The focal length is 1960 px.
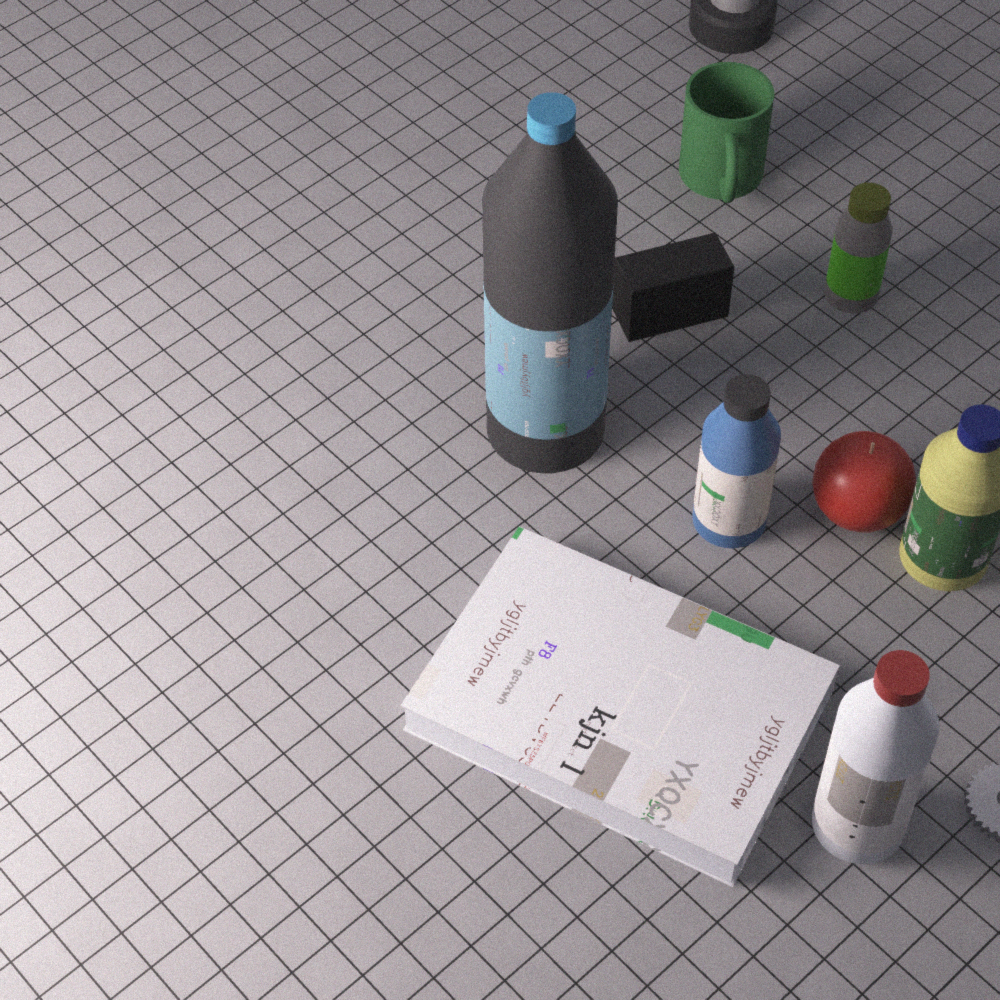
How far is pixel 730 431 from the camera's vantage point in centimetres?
130.1

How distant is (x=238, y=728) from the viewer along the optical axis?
1.302 metres

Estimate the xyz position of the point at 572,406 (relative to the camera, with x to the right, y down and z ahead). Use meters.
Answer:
(0.051, -0.065, 1.372)

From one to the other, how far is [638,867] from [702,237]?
0.504m

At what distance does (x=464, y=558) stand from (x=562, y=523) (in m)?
0.076

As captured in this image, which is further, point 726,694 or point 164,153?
point 164,153

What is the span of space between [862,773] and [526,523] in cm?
34.6

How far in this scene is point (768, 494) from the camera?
135.5 cm

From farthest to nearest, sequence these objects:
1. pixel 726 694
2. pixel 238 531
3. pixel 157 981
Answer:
pixel 238 531, pixel 726 694, pixel 157 981

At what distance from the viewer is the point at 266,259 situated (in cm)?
155.9

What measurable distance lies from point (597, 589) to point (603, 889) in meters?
0.208

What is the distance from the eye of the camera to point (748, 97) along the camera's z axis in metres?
1.587

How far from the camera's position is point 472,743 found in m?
1.267

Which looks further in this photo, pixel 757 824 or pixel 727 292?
pixel 727 292

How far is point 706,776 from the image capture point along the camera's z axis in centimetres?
124.2

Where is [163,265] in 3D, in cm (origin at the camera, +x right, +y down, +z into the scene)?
(-26.7, -18.6, 155.5)

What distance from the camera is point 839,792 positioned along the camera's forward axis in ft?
3.898

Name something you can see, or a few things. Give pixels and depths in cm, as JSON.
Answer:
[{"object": "bottle", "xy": [860, 250], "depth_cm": 146.4}]
